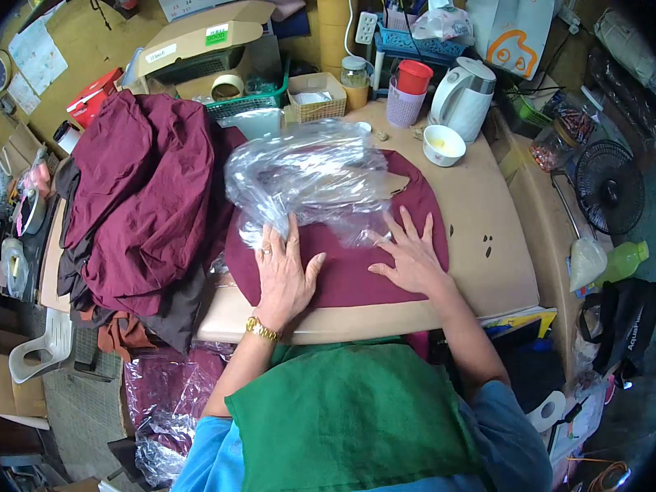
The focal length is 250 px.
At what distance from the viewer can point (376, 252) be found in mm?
447

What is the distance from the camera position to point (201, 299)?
39.2 cm

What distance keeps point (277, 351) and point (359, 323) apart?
0.584 feet

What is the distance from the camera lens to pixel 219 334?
1.346 ft

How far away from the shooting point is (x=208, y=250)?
1.372ft

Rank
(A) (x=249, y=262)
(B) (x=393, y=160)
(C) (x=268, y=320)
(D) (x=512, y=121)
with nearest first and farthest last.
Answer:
(C) (x=268, y=320), (A) (x=249, y=262), (B) (x=393, y=160), (D) (x=512, y=121)

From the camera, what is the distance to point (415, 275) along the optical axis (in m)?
0.407

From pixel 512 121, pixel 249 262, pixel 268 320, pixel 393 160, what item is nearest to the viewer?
pixel 268 320

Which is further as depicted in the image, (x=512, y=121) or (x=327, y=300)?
(x=512, y=121)

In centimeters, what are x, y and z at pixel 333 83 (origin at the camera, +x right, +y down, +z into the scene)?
(1.9, -44.0, 57.9)

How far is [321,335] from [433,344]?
35.1 centimetres

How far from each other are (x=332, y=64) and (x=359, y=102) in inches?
6.86

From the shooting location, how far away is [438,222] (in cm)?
45.8

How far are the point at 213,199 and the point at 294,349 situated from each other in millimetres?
337

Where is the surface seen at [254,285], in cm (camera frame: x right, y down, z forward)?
(-11.8, 6.3, 39.1)

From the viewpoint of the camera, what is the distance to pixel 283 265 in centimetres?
36.9

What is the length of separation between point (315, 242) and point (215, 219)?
18.9 cm

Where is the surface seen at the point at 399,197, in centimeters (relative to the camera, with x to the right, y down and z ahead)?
(14.1, -9.4, 47.3)

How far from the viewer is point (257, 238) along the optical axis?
15.50 inches

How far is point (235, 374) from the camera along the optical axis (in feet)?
1.053

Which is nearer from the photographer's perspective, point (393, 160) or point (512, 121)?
point (393, 160)

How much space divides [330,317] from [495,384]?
30.3 centimetres

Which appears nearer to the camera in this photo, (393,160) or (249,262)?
(249,262)
